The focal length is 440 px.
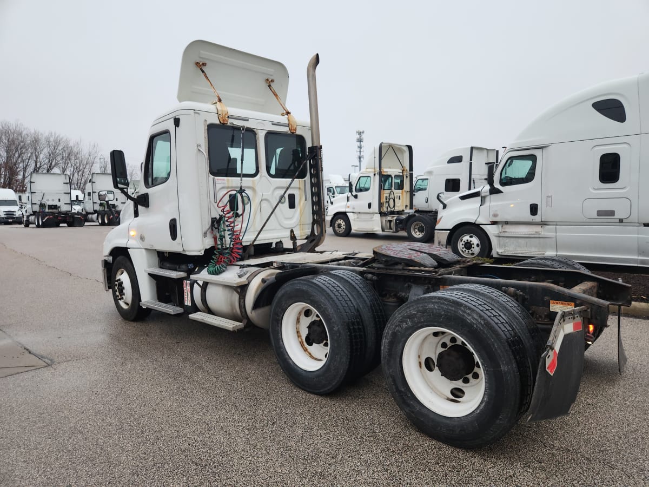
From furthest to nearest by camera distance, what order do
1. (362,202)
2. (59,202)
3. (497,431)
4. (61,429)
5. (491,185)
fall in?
1. (59,202)
2. (362,202)
3. (491,185)
4. (61,429)
5. (497,431)

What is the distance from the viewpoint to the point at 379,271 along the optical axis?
3.71 meters

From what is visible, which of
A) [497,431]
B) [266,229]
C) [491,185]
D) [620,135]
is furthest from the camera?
[491,185]

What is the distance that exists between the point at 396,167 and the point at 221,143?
41.8ft

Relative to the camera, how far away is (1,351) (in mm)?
4820

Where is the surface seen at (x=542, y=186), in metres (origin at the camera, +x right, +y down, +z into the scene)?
(4.15, -1.09, 8.38)

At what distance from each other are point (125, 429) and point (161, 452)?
475 mm

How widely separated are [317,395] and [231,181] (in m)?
2.64

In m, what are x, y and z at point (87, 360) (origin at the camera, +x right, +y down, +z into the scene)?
(-2.44, 1.20, 4.54)

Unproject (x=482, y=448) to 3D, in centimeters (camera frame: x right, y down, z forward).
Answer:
(100, 130, 278)

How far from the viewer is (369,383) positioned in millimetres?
3842

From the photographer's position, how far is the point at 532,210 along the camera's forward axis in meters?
8.59

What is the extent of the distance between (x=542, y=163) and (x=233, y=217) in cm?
625

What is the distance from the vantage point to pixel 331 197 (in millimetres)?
27594

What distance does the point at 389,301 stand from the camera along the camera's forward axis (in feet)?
12.3

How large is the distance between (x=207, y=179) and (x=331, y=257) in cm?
161

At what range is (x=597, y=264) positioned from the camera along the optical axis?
8.05m

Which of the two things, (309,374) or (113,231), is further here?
(113,231)

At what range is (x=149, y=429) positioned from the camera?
3.10 metres

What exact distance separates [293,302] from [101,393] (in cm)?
179

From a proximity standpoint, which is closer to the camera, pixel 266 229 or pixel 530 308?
pixel 530 308

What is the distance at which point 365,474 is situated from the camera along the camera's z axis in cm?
253
